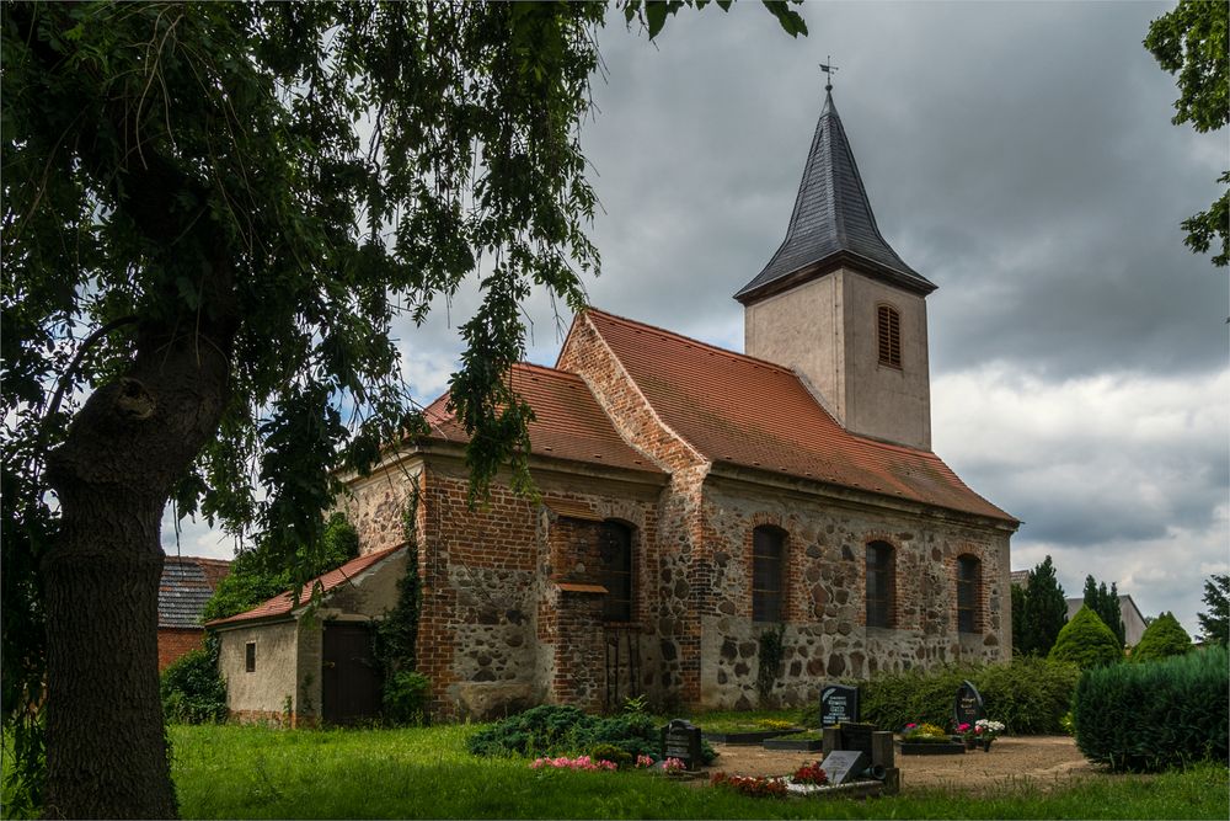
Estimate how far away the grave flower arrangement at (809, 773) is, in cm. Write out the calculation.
Opposite edges: (790, 781), (827, 776)
Real size: about 34.2 cm
Size in the image = sqrt((827 - 790)^2 + (781 - 776)^2) = 37 px
Focal length: about 1050 px
Depth = focal length * real size / size in the image = 1050 * 34.2 / 37 = 970.5 cm
